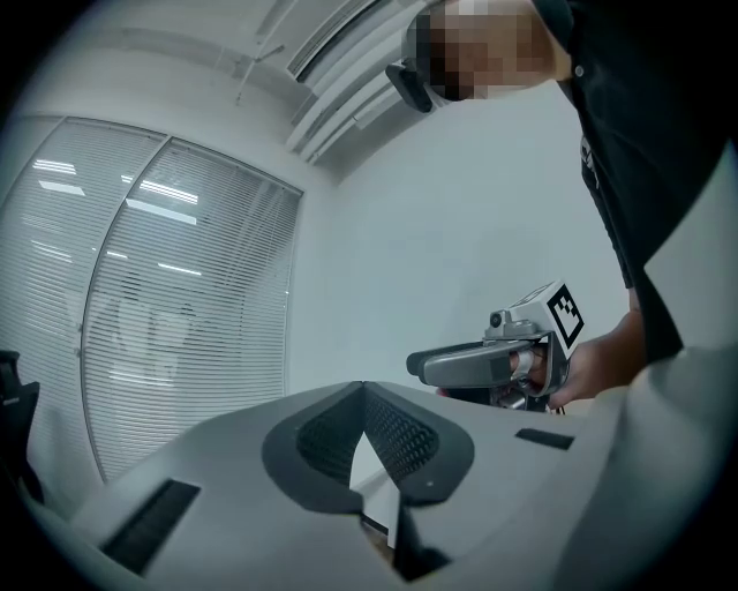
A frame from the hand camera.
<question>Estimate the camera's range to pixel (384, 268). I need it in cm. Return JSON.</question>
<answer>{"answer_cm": 94.9}</answer>
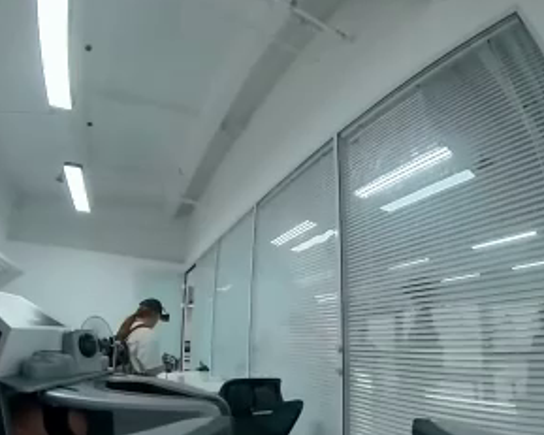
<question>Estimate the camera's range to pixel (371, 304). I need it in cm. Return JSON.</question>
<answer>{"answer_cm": 116.3}</answer>
